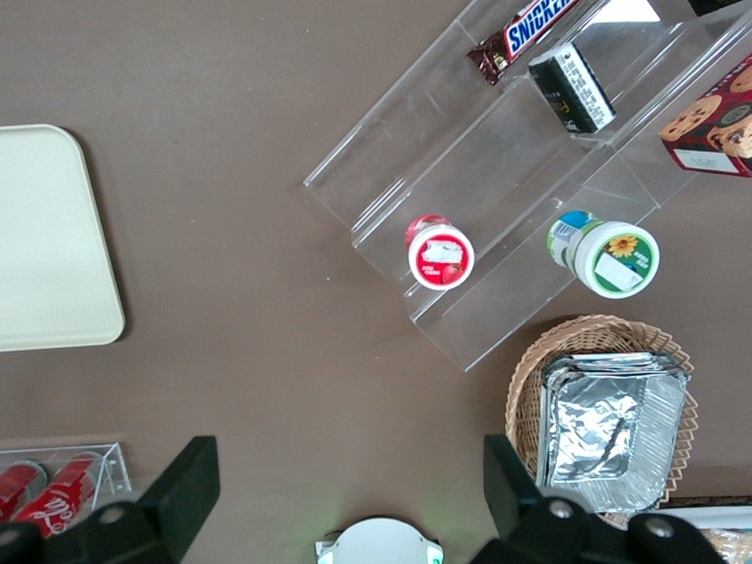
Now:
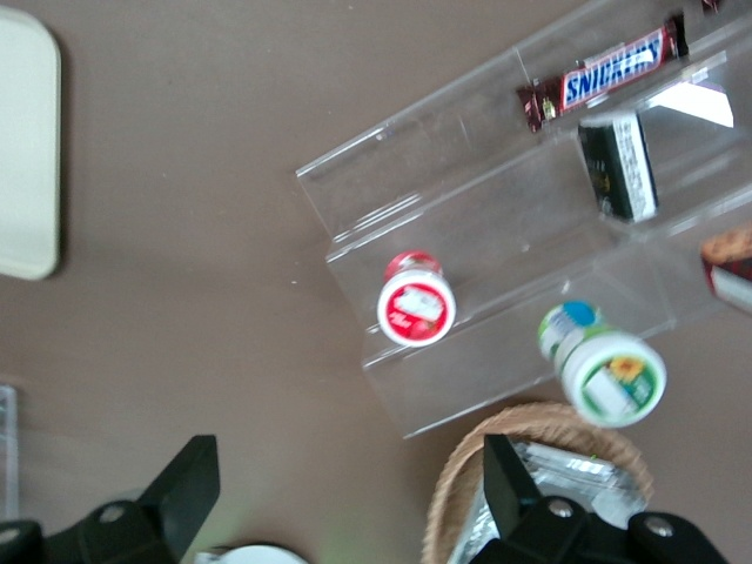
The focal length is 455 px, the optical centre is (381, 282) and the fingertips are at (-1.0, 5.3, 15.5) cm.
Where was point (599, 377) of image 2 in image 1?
[604, 258]
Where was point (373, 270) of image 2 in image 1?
[394, 243]
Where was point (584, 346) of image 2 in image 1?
[585, 239]
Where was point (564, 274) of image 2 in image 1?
[554, 194]
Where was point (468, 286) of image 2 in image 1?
[477, 230]
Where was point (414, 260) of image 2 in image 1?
[426, 222]
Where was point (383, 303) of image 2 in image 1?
[413, 261]
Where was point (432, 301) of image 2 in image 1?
[453, 246]
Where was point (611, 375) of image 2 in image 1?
[613, 254]
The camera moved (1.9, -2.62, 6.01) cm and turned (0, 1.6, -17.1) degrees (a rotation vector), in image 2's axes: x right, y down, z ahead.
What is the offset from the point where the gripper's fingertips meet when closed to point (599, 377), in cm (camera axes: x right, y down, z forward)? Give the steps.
Match in image 1: (604, 258)
Lens distortion: small
Corrected for the turn = (604, 258) rotated by (0, -1.6, 17.1) degrees = (586, 322)
Shift in y = 322 - 377 = -55 px
Pixels from centre = 322 - 282 = 40 px
Depth = (focal length × move down - pixels from centre × move ahead) / shift = (455 × (-2.62) - 40 × 6.01) / (-55) = (-1192.1 - 240.4) / (-55) = -1432.5 / (-55) = 26.0 cm
Right of the camera ≈ 12.6 cm
Down from the camera ≈ 5.5 cm
From the fingertips = (right, down, depth) - fingertips = (12.6, 5.5, 26.0) - (-1.0, 5.3, 15.5) = (13.6, 0.2, 10.5) cm
Between the fingers? no
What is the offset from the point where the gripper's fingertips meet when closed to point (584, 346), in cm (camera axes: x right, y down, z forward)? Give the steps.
Match in image 1: (585, 239)
Lens distortion: small
Corrected for the turn = (585, 239) rotated by (0, -1.6, 17.1) degrees = (574, 299)
Shift in y = 299 - 346 = -47 px
Pixels from centre = 299 - 282 = 17 px
Depth = (focal length × move down - pixels from centre × move ahead) / shift = (455 × (-2.62) - 17 × 6.01) / (-47) = (-1192.1 - 102.17) / (-47) = -1294.27 / (-47) = 27.5 cm
Right of the camera = (x - centre x) × depth / focal length = (584 - 381) × 27.5 / 455 = 12.3 cm
Down from the camera = (y - centre y) × depth / focal length = (346 - 282) × 27.5 / 455 = 3.9 cm
From the fingertips = (right, down, depth) - fingertips = (12.3, 3.9, 27.5) - (-1.0, 5.3, 15.5) = (13.3, -1.4, 12.0) cm
Between the fingers? no
